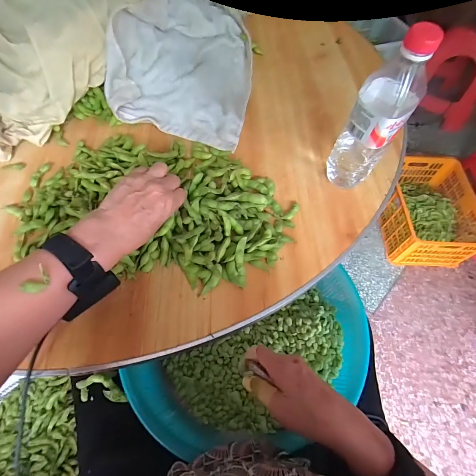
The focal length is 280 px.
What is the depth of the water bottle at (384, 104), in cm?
37.1
